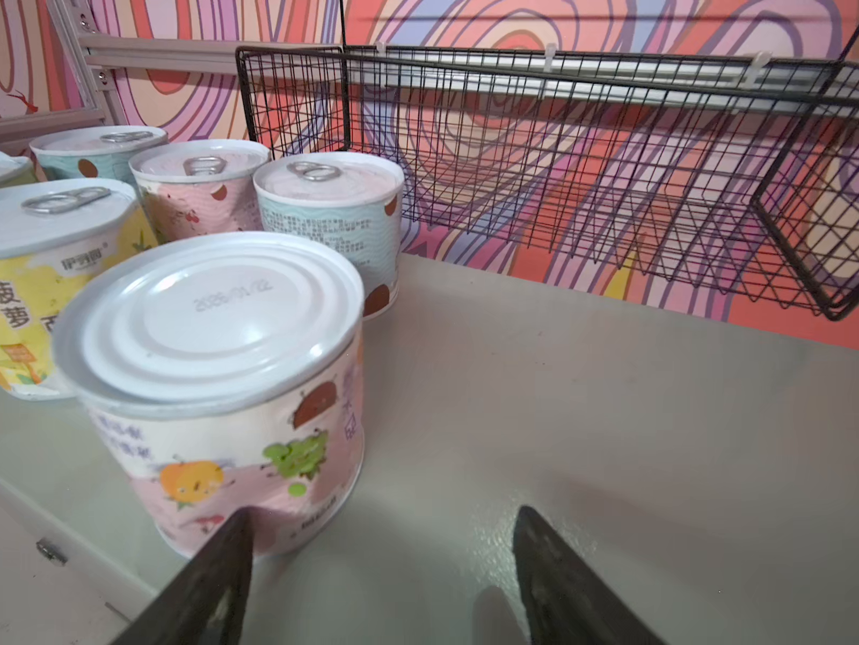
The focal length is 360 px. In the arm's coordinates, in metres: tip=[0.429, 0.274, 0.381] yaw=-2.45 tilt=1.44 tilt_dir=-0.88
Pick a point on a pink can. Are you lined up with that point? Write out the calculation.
Pink can: at (227, 391)
Spot straight below the gripper: (372, 562)
Error right in the image ≈ -0.030 m
Error up in the image ≈ 0.005 m
Image right, in the arm's axes = (cos(yaw), sin(yaw)) = (cos(-2.45), sin(-2.45)) = (-0.770, -0.638)
Image up, in the arm's axes = (-sin(yaw), cos(yaw)) = (0.638, -0.770)
Move = error right × image right + error up × image up = -0.030 × (-0.770, -0.638) + 0.005 × (0.638, -0.770) = (0.026, 0.015) m
Target = tip + move = (0.429, 0.274) + (0.026, 0.015) = (0.455, 0.289) m
Length of the move = √(0.026² + 0.015²) = 0.030 m
Lined up (within 0.02 m)? 0.030 ≥ 0.02, so no
